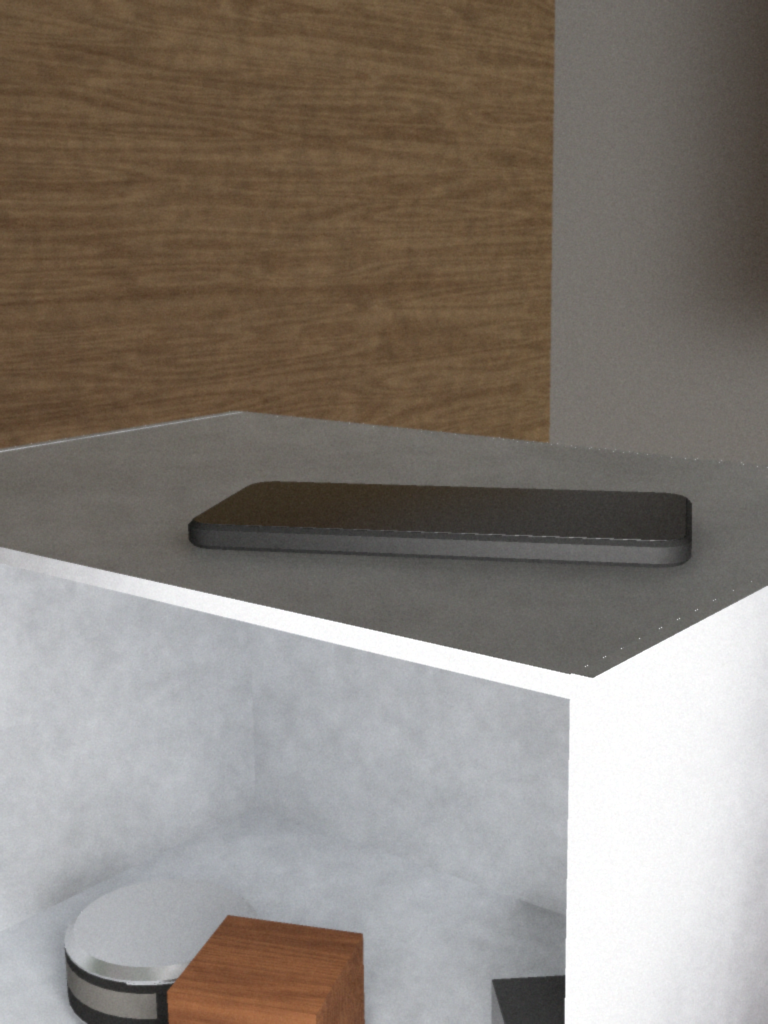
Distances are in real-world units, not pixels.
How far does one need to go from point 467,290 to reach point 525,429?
724 mm

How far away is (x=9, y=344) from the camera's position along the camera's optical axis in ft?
12.820

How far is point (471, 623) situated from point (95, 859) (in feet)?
1.380

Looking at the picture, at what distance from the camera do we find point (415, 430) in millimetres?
667

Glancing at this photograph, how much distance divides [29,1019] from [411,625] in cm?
34.5

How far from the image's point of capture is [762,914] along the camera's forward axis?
1.315 feet

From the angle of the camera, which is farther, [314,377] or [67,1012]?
[314,377]

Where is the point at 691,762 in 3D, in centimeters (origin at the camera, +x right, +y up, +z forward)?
(8.0, -6.5, 34.6)

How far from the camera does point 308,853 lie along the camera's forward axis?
72.9 cm

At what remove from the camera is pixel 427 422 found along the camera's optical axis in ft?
17.397

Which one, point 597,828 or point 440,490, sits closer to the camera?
point 597,828

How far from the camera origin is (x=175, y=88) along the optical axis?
4.212 m

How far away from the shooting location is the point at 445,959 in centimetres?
62.2

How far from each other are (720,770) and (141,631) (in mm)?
403

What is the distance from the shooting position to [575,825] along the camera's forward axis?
0.309 m

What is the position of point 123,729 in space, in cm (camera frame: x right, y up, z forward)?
(-13.6, -11.4, 69.9)

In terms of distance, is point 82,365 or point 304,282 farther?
point 304,282
